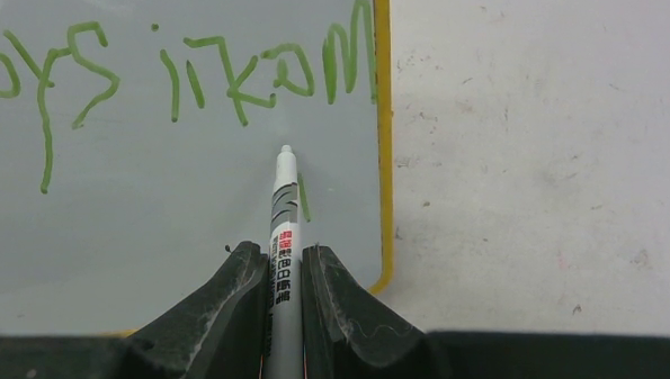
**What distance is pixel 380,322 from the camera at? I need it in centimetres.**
8.4 centimetres

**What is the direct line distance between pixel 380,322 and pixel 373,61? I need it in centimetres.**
13.2 centimetres

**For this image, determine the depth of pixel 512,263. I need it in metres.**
0.307 metres

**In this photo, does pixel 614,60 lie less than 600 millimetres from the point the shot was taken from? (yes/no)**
yes

